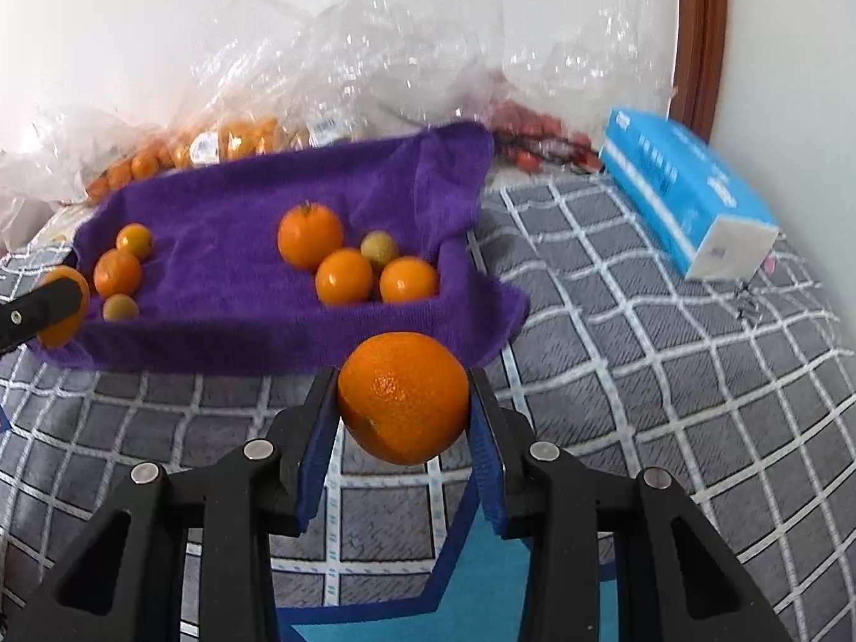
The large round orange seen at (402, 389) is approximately 3.6cm in width.
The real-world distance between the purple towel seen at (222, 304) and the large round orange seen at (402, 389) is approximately 17.8cm.
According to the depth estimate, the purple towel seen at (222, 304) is 23.1cm from the camera.
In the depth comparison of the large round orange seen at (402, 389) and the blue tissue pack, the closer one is the large round orange.
